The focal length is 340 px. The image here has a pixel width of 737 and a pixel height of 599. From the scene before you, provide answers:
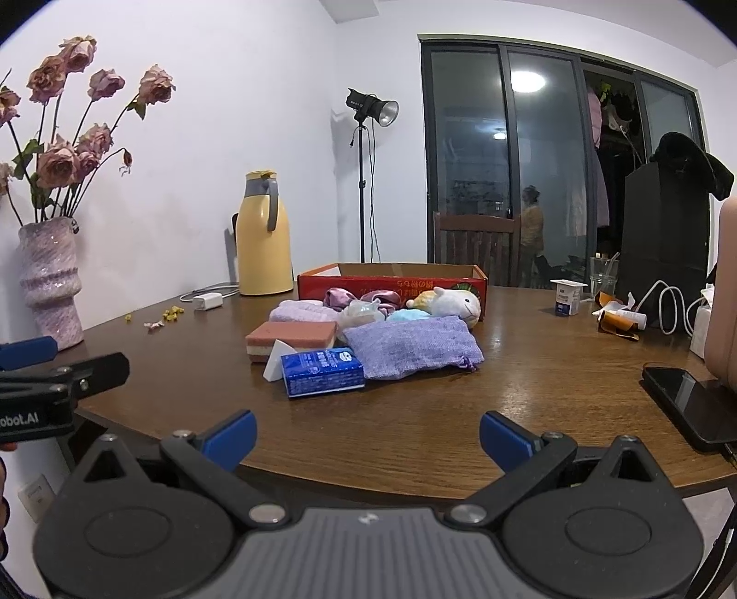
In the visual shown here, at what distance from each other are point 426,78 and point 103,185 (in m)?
2.178

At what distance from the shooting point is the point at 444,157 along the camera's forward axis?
82.07 inches

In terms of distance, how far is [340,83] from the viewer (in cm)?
193.1

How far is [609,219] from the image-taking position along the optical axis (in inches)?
94.53

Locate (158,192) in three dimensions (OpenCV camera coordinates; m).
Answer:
(-0.588, -0.390, 0.758)

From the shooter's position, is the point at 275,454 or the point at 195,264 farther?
the point at 195,264

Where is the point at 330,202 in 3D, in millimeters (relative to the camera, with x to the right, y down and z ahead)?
(-259, -838, 2081)

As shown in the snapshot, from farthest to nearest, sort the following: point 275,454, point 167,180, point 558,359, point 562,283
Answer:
point 167,180 → point 562,283 → point 558,359 → point 275,454

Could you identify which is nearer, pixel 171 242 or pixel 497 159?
pixel 171 242

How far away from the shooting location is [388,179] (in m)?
2.092

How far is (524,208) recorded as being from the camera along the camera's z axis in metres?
2.071

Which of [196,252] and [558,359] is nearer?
[558,359]

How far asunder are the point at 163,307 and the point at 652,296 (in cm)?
108.2

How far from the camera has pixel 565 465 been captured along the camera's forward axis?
0.074 meters

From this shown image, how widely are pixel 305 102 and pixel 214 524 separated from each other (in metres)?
2.021

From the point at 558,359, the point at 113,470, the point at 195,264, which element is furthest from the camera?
the point at 195,264

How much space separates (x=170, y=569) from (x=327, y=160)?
226.2cm

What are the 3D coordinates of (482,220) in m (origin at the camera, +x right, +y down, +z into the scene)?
(0.497, -0.496, 1.405)

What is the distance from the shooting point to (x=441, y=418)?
276 mm

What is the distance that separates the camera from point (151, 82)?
40.2 centimetres

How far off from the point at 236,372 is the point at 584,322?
1.896ft

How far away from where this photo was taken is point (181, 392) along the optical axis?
32.0 cm

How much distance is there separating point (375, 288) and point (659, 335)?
533 millimetres
